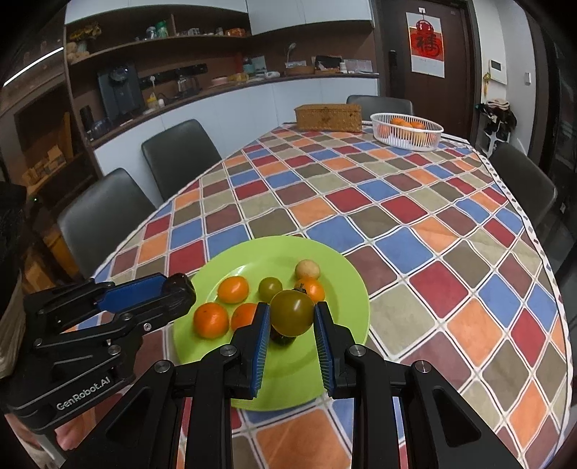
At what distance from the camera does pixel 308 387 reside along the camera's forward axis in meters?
0.164

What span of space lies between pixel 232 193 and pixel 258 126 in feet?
4.478

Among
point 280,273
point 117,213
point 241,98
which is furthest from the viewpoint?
point 241,98

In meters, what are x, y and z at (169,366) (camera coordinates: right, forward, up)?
(-0.046, 0.066, -0.044)

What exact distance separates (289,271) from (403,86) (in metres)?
2.224

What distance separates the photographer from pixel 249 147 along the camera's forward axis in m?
0.729

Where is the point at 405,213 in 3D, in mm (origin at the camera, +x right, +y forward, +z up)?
(196, 346, 62)

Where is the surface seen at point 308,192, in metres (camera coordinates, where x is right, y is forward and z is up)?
(0.032, 0.427, 0.110)

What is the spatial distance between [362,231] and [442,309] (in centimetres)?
16.5

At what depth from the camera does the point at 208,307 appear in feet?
0.708

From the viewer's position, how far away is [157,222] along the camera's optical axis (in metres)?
0.442

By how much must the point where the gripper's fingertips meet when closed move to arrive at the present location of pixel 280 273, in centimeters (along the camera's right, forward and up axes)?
(-1.5, 14.9, 0.6)

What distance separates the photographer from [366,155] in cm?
54.6

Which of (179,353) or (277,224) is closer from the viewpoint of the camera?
(179,353)

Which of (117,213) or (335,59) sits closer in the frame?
(117,213)

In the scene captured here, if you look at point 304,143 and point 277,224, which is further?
point 304,143

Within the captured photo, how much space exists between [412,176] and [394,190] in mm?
97

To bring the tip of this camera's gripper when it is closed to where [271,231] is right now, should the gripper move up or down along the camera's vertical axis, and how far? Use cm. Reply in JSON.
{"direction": "up", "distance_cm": 6.5}

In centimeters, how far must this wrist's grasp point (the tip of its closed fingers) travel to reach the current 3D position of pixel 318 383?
9.0

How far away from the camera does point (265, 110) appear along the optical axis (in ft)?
5.133

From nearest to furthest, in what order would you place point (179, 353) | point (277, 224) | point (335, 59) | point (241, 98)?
point (179, 353), point (277, 224), point (241, 98), point (335, 59)

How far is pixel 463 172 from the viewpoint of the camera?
1.474ft

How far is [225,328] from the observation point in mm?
214

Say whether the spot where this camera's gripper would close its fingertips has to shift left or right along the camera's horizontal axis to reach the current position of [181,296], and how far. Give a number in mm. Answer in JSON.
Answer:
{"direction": "left", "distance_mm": 74}

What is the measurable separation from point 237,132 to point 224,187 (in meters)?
1.079

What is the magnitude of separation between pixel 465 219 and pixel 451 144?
21.80 inches

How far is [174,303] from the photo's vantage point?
12.5cm
